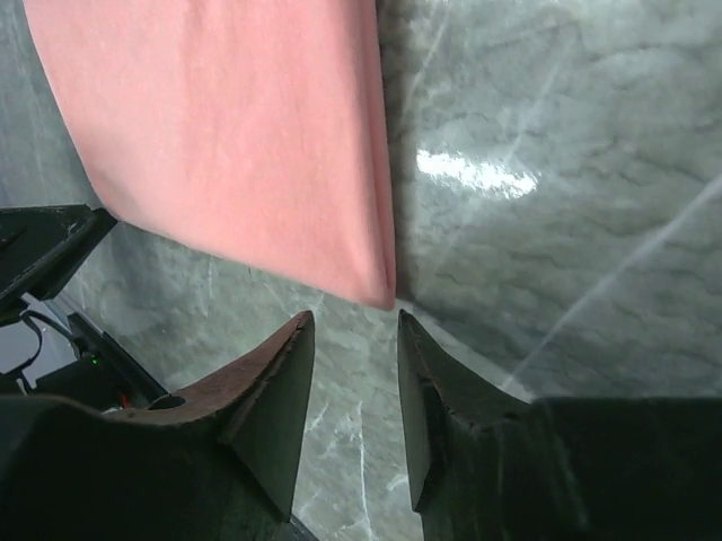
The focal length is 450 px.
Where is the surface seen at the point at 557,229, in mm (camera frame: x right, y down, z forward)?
(49, -10, 115)

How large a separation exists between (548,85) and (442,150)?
0.034 m

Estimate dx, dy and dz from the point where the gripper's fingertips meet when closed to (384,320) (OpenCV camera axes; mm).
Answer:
(11, 2, 23)

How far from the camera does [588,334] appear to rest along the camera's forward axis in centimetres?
12.0

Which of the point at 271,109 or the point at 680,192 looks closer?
the point at 680,192

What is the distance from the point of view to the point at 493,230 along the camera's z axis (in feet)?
0.419

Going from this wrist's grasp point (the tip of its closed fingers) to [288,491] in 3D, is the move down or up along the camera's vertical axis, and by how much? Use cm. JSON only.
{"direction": "down", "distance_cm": 3.8}

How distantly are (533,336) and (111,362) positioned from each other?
45.2 centimetres

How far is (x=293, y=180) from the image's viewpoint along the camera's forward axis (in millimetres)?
158

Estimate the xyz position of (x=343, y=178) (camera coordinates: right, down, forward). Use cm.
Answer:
(-0.8, -2.9, 14.1)

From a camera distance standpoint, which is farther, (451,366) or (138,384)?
(138,384)

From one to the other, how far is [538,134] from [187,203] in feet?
0.551

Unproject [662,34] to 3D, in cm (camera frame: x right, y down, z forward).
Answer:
(5.9, -4.7, 8.8)

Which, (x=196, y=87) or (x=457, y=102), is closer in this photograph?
(x=457, y=102)

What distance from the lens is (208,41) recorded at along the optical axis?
0.162 m

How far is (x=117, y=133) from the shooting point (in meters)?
0.237

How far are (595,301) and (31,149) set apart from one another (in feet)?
1.598

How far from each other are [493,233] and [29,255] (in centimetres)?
28.0

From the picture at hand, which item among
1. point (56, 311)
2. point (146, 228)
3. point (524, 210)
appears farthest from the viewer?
point (56, 311)

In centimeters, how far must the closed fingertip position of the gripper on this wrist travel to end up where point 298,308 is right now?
6.5

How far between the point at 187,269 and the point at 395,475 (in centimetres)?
17.1

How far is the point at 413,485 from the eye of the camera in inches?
4.12

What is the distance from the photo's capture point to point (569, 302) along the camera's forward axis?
12.0 centimetres

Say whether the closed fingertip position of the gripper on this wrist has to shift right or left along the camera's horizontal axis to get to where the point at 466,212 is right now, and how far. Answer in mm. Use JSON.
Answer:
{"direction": "right", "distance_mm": 34}

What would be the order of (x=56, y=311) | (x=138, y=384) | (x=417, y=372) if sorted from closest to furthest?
(x=417, y=372) < (x=138, y=384) < (x=56, y=311)

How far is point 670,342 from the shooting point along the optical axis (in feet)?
0.350

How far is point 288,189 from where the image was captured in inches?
6.36
